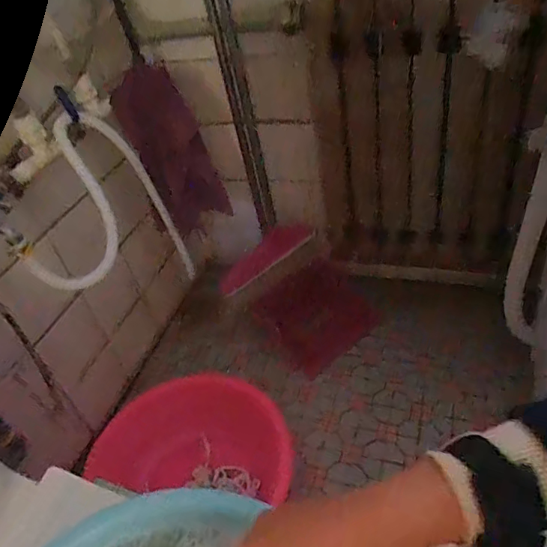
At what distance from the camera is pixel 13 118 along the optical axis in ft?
2.498

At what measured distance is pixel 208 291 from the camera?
1.175m

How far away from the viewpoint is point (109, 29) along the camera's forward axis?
0.948 meters

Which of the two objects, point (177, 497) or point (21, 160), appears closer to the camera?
point (177, 497)

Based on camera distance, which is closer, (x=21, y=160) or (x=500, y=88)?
(x=500, y=88)

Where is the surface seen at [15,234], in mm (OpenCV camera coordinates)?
(-360, -55, 688)

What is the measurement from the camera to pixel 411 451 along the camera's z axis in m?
0.938

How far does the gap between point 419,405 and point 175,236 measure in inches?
24.81

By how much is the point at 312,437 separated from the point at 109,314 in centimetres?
52.4

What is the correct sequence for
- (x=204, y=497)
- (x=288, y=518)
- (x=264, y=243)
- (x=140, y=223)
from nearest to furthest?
(x=288, y=518) < (x=204, y=497) < (x=140, y=223) < (x=264, y=243)

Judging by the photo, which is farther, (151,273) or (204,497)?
(151,273)

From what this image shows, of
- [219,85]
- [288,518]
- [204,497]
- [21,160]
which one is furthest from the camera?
[219,85]

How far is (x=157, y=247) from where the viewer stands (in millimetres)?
1094

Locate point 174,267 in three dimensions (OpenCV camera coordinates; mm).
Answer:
(-227, -13, 1129)

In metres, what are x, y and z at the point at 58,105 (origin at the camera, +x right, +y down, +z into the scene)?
(-0.333, -0.261, 0.765)

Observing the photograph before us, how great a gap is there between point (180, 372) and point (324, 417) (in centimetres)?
38.0

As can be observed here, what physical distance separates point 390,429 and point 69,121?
81.8 centimetres

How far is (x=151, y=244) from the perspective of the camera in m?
1.090

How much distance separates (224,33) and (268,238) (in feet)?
1.526

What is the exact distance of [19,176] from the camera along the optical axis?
795 mm

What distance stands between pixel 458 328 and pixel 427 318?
7.7cm

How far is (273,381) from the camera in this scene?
122.7 cm

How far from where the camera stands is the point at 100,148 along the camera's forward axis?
91.6 cm
